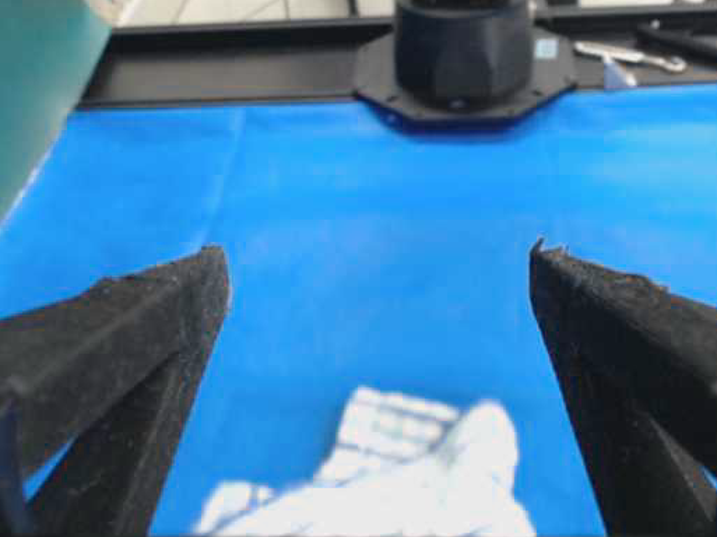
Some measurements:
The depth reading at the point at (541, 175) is 0.704 m.
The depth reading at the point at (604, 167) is 0.707 m.
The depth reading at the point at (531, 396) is 0.512 m.
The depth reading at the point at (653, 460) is 0.130 m.
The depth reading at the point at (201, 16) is 2.858 m.
